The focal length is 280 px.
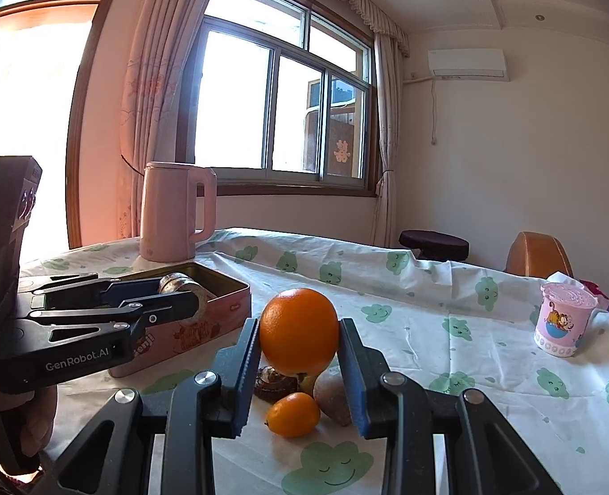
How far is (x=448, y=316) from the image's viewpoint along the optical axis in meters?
0.376

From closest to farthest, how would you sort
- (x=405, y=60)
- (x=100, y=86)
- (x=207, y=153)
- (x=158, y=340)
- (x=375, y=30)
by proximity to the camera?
1. (x=158, y=340)
2. (x=100, y=86)
3. (x=207, y=153)
4. (x=375, y=30)
5. (x=405, y=60)

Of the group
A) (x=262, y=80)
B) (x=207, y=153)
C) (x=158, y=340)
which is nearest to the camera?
(x=158, y=340)

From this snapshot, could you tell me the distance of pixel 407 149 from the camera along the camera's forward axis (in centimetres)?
248.0

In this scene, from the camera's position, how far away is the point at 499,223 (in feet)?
6.412

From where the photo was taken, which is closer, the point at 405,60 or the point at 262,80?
the point at 262,80

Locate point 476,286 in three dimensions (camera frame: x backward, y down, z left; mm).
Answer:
(-398, 65, -294)

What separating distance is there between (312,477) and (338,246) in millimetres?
436

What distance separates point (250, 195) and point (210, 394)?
1545mm

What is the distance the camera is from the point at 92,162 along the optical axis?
88.4 centimetres

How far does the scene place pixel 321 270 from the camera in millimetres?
508

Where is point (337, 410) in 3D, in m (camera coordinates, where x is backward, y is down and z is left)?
(-0.173, 0.118, -0.025)

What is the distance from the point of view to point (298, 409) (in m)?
0.171

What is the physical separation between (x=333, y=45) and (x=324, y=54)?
0.751 feet

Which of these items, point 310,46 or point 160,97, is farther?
point 310,46

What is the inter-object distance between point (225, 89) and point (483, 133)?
214.4cm

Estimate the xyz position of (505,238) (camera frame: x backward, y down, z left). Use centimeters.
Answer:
(-192.9, -8.9, -176.7)

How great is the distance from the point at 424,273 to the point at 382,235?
6.812ft

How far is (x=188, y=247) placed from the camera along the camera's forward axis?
1.896ft

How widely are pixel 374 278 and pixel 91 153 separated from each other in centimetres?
120.7

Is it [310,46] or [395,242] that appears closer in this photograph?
[310,46]

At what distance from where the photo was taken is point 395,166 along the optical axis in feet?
8.392

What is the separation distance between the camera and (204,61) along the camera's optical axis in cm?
120.9
